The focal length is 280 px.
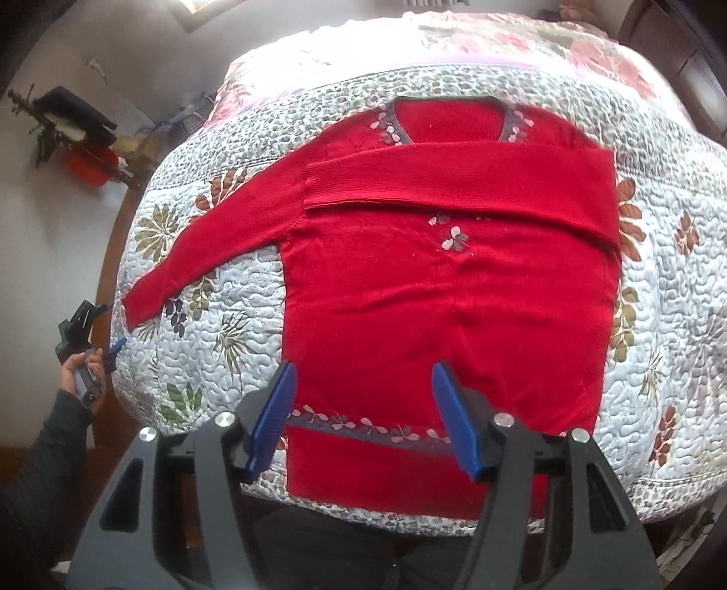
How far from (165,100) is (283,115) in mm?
2102

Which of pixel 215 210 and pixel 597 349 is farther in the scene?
pixel 215 210

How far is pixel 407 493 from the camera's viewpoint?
273 mm

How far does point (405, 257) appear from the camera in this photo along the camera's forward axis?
12.13 inches

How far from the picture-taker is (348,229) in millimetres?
337

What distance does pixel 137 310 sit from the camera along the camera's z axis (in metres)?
0.430

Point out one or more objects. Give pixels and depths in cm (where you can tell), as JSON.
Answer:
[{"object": "red knit sweater", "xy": [445, 291], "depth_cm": 28.8}, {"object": "quilted bedspread", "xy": [673, 291]}]

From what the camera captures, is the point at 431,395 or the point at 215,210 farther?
the point at 215,210

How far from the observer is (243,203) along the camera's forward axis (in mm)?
395

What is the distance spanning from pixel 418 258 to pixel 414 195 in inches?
3.15

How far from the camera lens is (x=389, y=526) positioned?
0.927 ft

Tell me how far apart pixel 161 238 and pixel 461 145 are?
58.0 centimetres

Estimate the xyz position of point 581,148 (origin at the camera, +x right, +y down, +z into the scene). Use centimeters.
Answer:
(29.5, -20.3, 25.1)

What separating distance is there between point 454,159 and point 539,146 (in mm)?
122

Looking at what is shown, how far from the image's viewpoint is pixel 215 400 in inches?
14.32

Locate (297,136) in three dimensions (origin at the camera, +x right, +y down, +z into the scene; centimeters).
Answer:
(-11.1, -26.2, 39.0)

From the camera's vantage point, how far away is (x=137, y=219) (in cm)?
46.3
